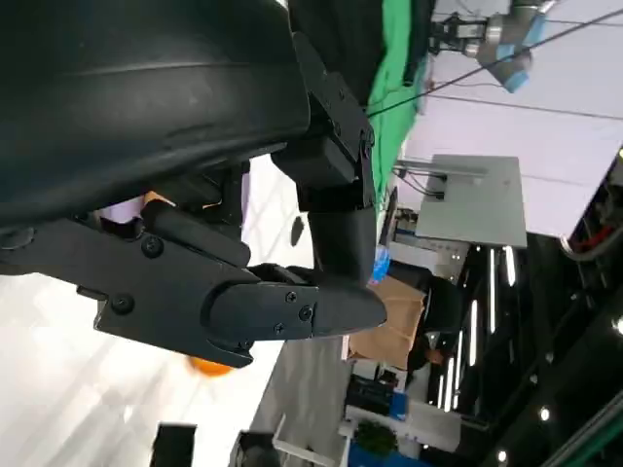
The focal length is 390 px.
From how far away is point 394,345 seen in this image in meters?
1.354

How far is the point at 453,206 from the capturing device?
4.641ft

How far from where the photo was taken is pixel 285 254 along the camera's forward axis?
0.710 m

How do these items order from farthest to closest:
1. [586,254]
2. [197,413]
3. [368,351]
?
[586,254]
[368,351]
[197,413]

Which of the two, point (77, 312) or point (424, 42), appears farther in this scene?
point (424, 42)

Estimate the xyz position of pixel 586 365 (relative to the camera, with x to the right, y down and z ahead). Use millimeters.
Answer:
(2578, 1252, 3622)

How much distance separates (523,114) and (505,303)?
4772mm

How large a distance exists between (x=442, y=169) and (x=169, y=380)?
4.386 ft

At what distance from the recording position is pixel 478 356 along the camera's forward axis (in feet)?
21.146

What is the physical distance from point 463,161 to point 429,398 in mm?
6203

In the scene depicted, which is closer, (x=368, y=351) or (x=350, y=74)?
(x=350, y=74)

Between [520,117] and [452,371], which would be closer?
[520,117]

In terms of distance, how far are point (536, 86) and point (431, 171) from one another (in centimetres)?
86.7

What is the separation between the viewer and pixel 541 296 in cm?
471.3

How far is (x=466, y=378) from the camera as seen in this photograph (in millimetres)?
6504

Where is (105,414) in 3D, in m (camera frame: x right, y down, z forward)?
(-0.172, 0.147, 0.308)

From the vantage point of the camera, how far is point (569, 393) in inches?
155.19

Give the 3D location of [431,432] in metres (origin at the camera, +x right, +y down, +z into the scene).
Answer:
(1.939, 3.348, 6.419)

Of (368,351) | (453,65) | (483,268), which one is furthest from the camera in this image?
(483,268)

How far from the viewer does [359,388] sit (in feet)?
22.462

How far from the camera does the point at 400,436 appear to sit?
21.197ft

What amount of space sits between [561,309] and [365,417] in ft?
12.394

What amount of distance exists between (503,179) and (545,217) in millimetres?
1016
